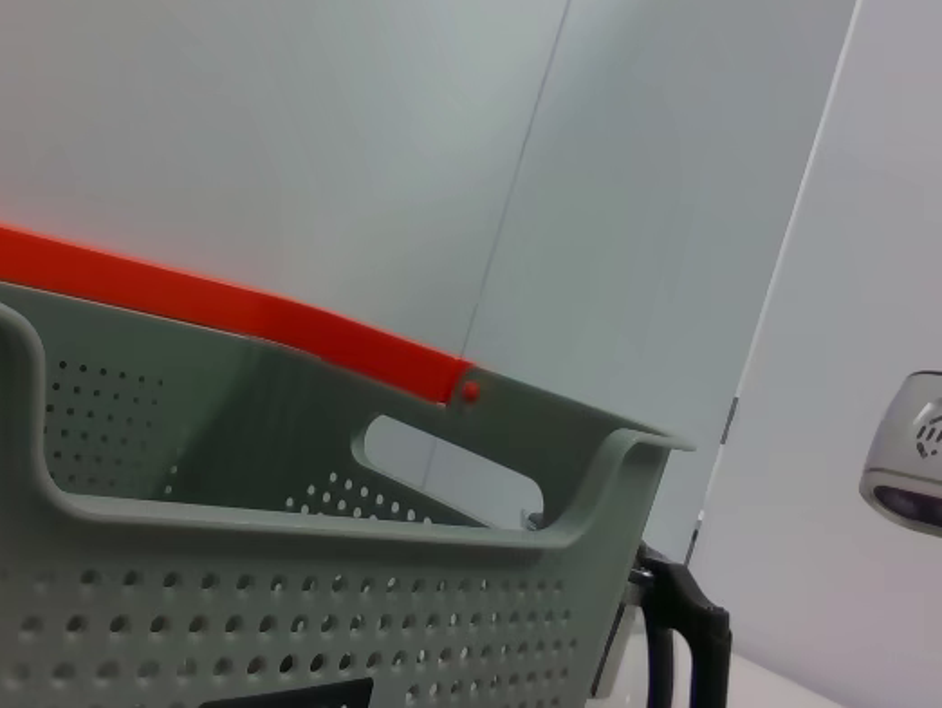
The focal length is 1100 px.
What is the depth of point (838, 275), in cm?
91.7
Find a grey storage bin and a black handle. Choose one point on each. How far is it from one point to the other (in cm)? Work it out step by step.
Grey storage bin: pixel (13, 540), depth: about 21.7 cm
Black handle: pixel (675, 604), depth: about 54.8 cm
Difference across the image: about 25.1 cm
Depth difference = 54.8 - 21.7 = 33.1 cm
Total distance = sqrt(difference across the image^2 + depth difference^2) = sqrt(25.1^2 + 33.1^2) = 41.5 cm
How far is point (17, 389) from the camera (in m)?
0.204
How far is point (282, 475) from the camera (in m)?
0.540
